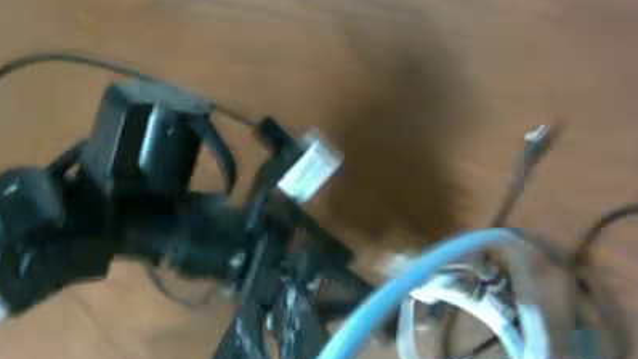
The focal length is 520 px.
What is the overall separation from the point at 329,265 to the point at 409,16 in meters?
0.303

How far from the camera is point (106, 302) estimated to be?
679mm

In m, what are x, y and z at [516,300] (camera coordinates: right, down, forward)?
(0.146, 0.090, 0.410)

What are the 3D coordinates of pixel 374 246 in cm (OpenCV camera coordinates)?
(4.9, 6.0, 48.9)

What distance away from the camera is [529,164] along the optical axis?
0.434 meters

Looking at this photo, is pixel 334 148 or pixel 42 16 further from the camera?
pixel 42 16

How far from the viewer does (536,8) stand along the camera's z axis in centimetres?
46.5

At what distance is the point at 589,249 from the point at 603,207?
32 mm

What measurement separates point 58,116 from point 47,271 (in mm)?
709

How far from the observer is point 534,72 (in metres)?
0.451

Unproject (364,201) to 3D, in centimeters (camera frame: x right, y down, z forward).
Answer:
(4.2, 2.0, 50.6)

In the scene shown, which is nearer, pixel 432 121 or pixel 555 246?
pixel 555 246

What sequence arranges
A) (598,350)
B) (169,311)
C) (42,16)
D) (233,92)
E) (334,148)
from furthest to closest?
(42,16) → (233,92) → (169,311) → (334,148) → (598,350)

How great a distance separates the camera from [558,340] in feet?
1.286

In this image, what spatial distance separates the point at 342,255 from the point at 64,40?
76.1cm

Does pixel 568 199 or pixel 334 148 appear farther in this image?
pixel 334 148

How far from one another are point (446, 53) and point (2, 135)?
2.592 ft

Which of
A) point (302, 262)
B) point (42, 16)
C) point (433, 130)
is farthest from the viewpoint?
point (42, 16)

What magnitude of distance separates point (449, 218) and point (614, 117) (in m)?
0.144

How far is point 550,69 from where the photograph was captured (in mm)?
444

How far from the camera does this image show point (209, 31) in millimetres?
711

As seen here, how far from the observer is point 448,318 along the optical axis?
1.432ft

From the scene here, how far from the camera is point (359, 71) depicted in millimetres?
550
